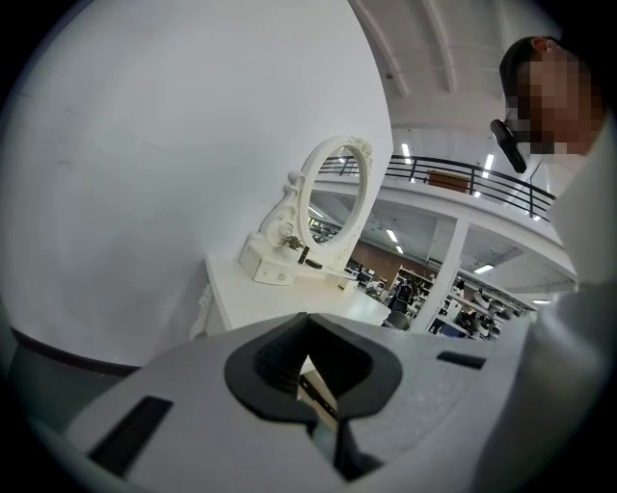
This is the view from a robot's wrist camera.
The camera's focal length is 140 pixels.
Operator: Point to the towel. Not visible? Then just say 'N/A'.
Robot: N/A
